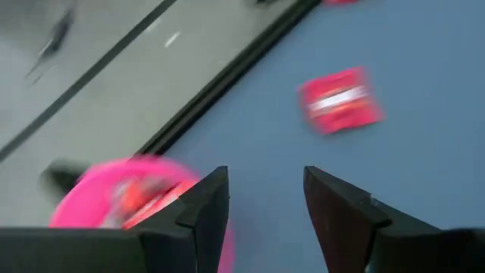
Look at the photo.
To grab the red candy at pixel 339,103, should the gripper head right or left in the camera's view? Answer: Right.
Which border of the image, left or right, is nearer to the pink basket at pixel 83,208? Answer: Left.
